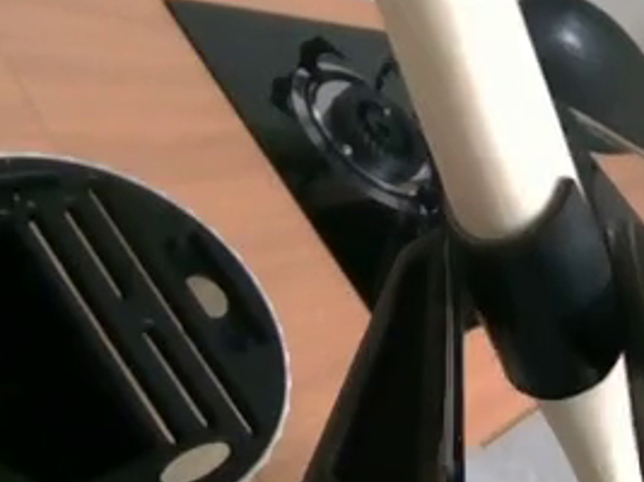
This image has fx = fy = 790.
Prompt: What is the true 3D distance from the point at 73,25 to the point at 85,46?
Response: 2.3cm

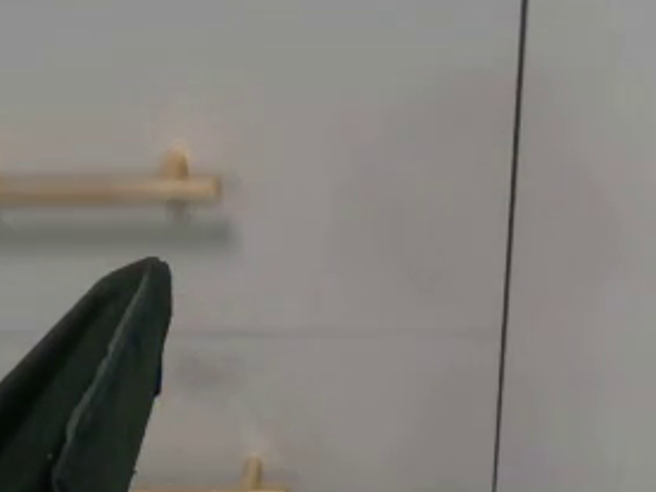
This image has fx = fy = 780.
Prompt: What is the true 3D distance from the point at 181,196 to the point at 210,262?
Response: 6.4cm

